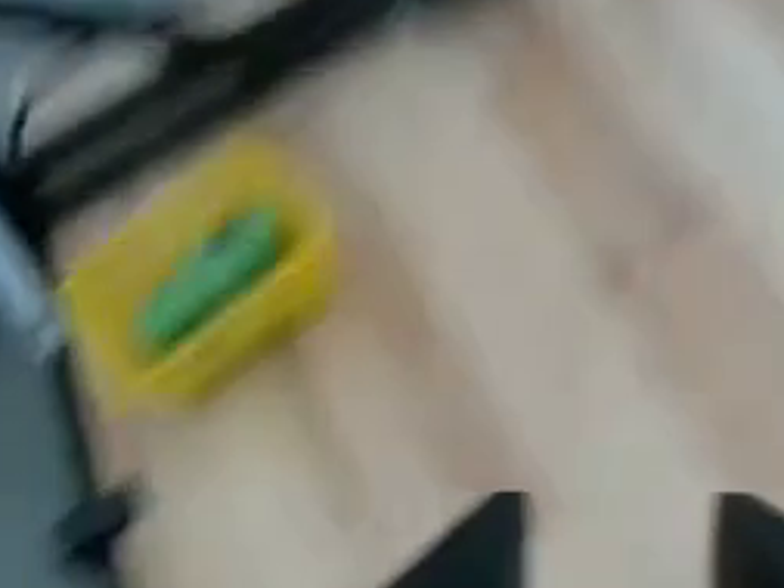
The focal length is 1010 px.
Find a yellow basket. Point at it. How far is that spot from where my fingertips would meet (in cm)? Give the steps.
Where the fingertips would meet: at (622, 530), depth ~ 10.9 cm
Yellow basket: at (237, 181), depth ~ 61.9 cm
Ahead = object depth - fingertip depth = 61.9 - 10.9 = 51.0 cm
Right of the fingertips ~ -18.8 cm
Down from the fingertips ~ -12.9 cm
Distance = sqrt(ahead**2 + right**2 + down**2) = sqrt(51.0**2 + (-18.8)**2 + (-12.9)**2) = 55.9 cm
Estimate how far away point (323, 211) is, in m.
0.600
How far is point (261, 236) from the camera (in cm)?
61.4
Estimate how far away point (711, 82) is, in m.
0.610
